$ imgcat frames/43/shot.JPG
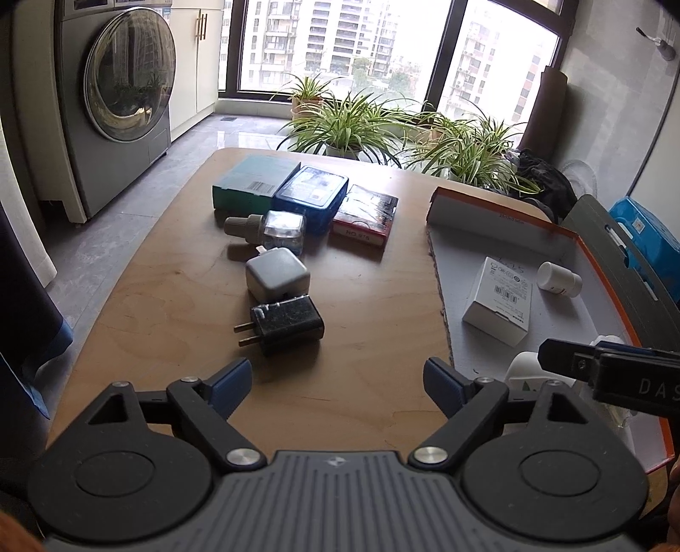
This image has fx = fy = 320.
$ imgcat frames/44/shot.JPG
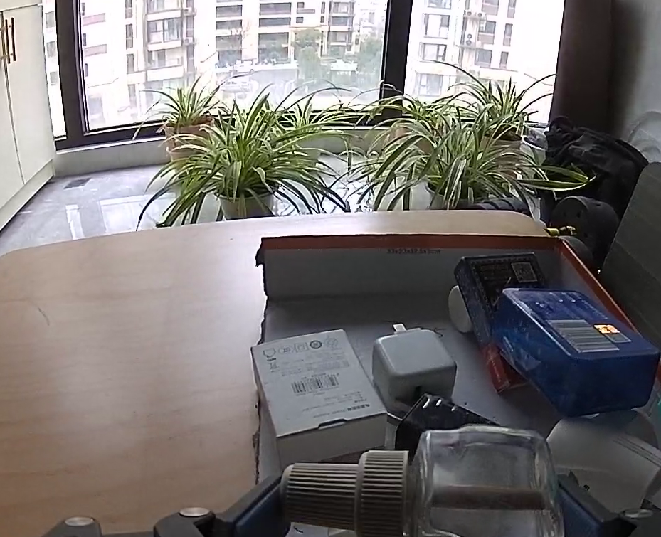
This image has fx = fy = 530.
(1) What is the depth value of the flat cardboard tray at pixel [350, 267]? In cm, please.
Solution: The scene depth at the flat cardboard tray at pixel [350, 267] is 38.6 cm.
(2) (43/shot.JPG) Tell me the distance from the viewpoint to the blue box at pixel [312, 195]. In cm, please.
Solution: As far as I can tell, the blue box at pixel [312, 195] is 30.7 cm from the camera.
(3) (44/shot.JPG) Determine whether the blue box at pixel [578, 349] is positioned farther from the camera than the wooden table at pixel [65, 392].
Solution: no
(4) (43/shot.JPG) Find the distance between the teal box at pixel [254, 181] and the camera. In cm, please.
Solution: The range from the camera to the teal box at pixel [254, 181] is 31.6 cm.
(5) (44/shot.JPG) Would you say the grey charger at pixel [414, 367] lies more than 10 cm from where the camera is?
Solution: yes
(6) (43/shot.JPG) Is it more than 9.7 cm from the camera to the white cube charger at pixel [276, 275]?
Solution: yes
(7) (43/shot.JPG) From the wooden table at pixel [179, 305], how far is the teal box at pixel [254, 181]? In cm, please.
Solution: Measured point to point, the wooden table at pixel [179, 305] and the teal box at pixel [254, 181] are 15.9 cm apart.
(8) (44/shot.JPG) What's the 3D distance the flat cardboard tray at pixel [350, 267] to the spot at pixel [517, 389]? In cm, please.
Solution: A straight line from the flat cardboard tray at pixel [350, 267] to the spot at pixel [517, 389] would be 14.8 cm long.
